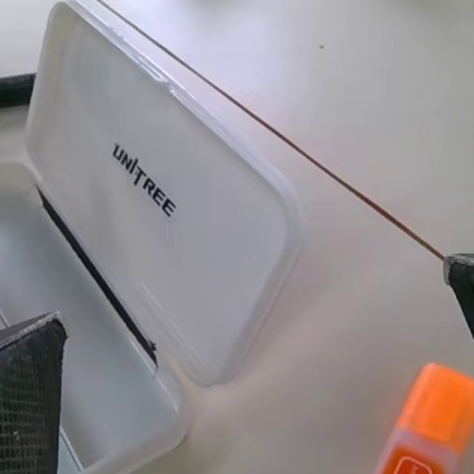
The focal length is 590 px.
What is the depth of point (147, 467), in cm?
22.9
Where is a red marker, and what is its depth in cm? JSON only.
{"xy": [2, 92], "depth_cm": 38.1}
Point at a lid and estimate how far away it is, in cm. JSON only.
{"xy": [188, 225], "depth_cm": 22.7}
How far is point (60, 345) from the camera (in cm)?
10.2
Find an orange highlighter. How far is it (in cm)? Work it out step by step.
Location: (425, 450)
Edge pixels: (391, 437), (457, 466)
Size in pixels = √((457 - 391)² + (466 - 437)²) = 72 px
Actual size ≈ 2.7 cm
Distance = focal length · actual size / size in pixels = 590 · 2.7 / 72 = 22.1 cm
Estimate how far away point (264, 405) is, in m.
0.251
